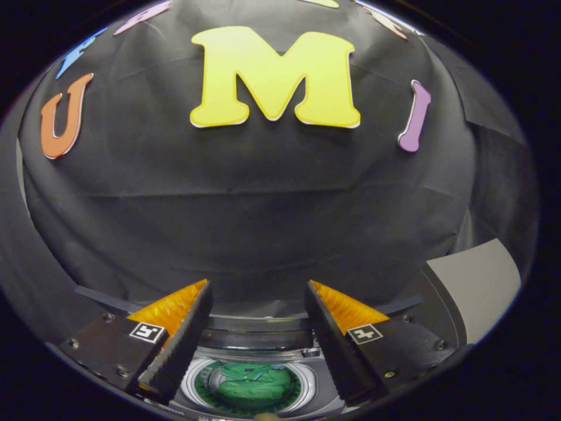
the spot at x=259, y=268 depth (from camera) - 21.9 inches
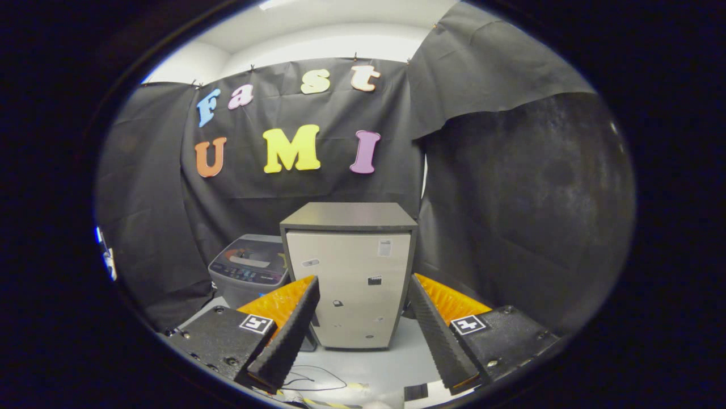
the spot at x=370, y=164 depth (from camera) - 41.4 inches
